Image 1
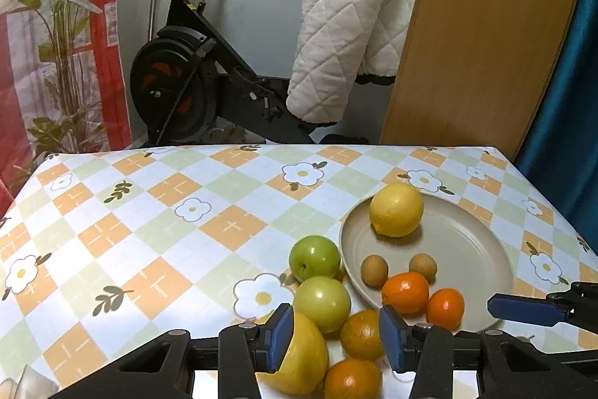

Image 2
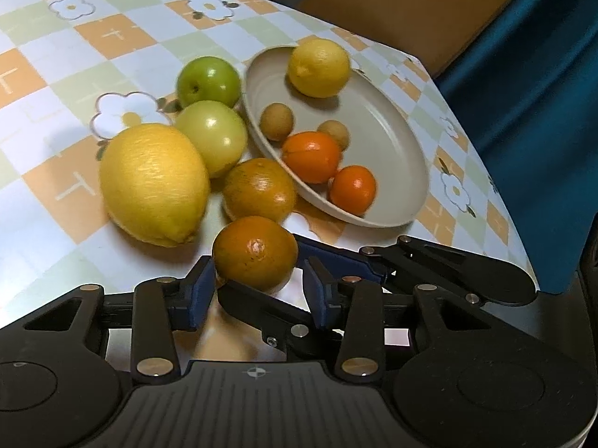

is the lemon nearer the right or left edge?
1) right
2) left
2
